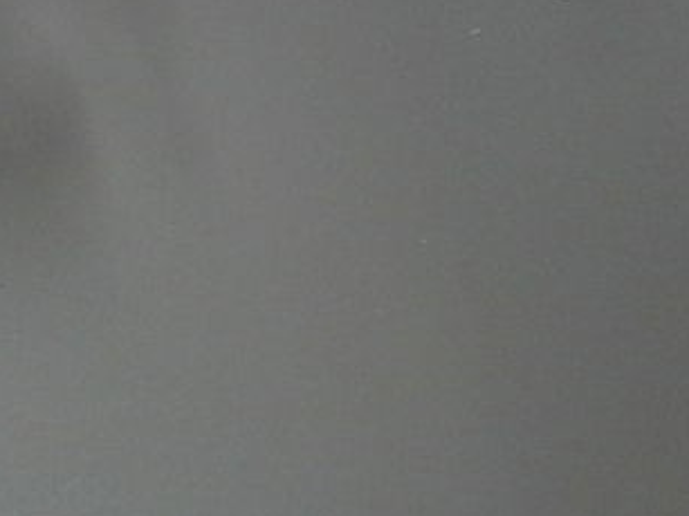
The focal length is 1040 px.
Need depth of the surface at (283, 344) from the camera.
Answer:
About 38.7 cm
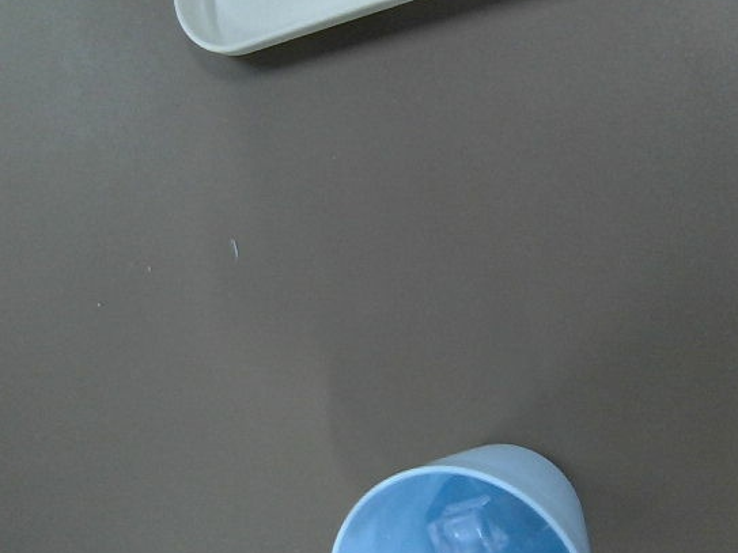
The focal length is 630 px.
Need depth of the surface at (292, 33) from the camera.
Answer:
About 28.2 cm
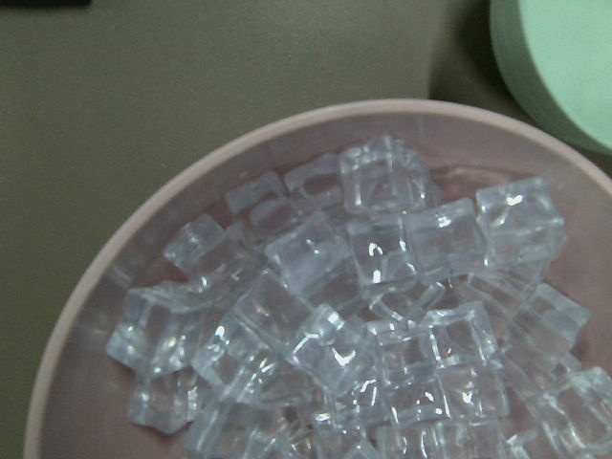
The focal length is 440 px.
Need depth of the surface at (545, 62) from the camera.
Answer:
About 22.3 cm
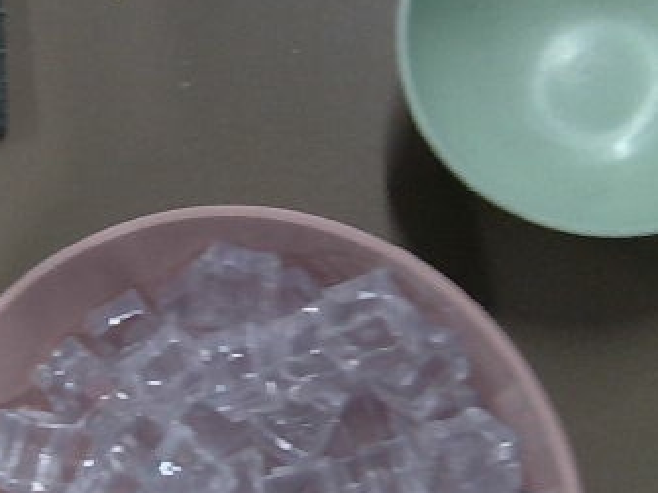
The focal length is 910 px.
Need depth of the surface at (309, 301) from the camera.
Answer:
About 28.8 cm
